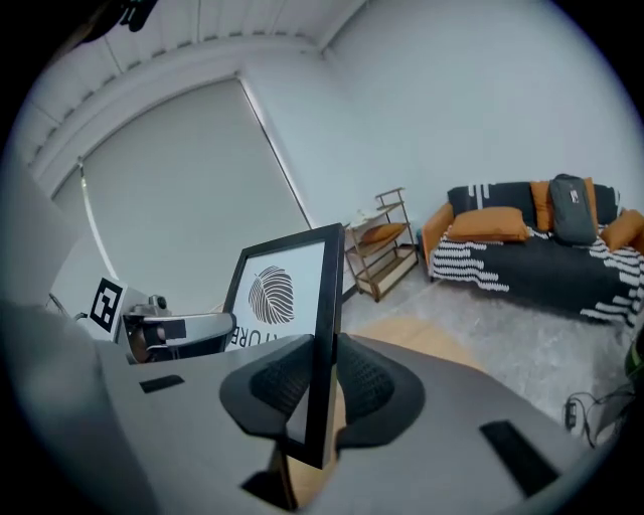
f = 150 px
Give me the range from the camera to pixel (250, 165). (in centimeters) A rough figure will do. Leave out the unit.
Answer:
128
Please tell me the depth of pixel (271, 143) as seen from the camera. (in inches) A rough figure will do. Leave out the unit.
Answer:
52
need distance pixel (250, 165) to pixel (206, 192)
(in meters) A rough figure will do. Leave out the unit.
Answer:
0.49
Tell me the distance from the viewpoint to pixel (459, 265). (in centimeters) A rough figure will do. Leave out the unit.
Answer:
93
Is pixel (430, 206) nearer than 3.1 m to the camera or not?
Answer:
Yes.
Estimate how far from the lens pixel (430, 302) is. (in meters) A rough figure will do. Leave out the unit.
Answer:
1.14
